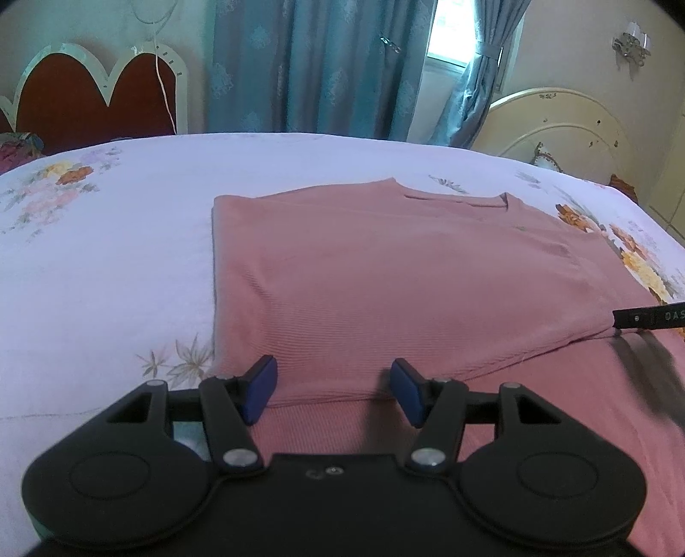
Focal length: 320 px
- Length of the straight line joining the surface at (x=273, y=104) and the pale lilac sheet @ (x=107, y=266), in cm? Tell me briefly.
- The distance is about 108.1 cm.
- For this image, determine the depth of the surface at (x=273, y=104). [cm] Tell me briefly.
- About 101.7 cm.
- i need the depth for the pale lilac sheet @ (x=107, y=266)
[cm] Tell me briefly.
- About 17.4 cm.
